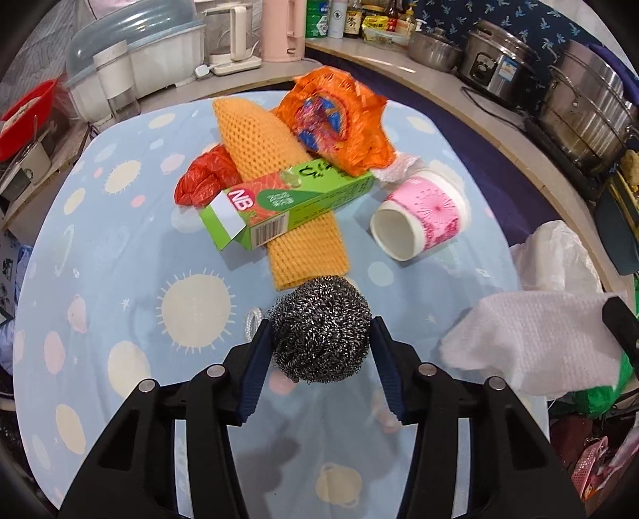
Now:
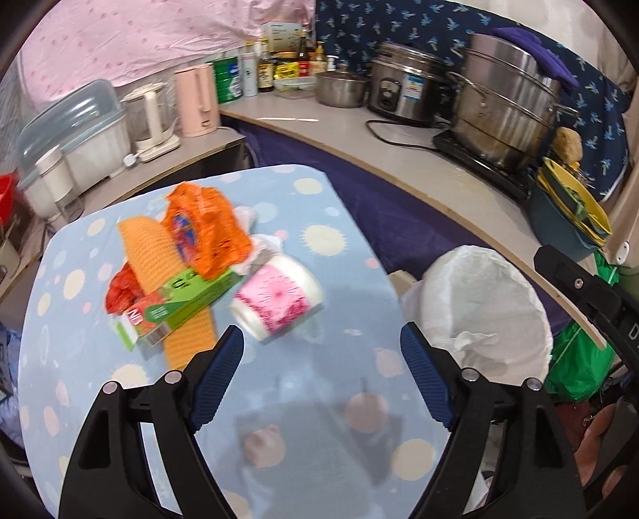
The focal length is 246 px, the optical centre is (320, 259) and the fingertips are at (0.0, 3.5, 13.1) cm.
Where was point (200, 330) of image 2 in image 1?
[323, 236]
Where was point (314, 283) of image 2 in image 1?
[465, 207]
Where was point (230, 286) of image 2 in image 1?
[360, 194]
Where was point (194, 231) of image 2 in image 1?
[340, 116]
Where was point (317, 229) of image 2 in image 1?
[438, 165]
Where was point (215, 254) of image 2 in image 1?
[369, 147]
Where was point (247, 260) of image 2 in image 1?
[393, 167]
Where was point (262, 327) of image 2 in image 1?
[423, 240]
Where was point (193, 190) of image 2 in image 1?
[340, 76]
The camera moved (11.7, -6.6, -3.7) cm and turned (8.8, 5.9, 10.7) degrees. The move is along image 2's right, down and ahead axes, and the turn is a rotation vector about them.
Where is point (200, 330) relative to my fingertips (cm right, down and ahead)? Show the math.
Match in image 1: (323, 236)
Lens distortion: too large to triangulate
Depth by eye ≈ 24.5 cm
Right of the camera ≈ -13.5 cm
Down from the camera ≈ 8.0 cm
From the fingertips = (right, down, depth) − fingertips = (-13.5, 8.0, 24.5) − (0.0, 3.5, 13.1) = (-13.5, 4.5, 11.4) cm
Between the fingers? no
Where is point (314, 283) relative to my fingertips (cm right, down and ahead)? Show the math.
Match in image 1: (465, 207)
Lens distortion: too large to triangulate
Depth by eye ≈ 26.0 cm
Right of the camera = (x − centre x) × depth / focal length = (314 − 320) × 26.0 / 246 = -0.6 cm
Down from the camera = (y − centre y) × depth / focal length = (283 − 259) × 26.0 / 246 = 2.5 cm
From the fingertips = (right, down, depth) − fingertips = (-0.6, 2.5, 26.0) − (0.0, 3.5, 13.1) = (-0.6, -1.0, 12.9) cm
Between the fingers? no
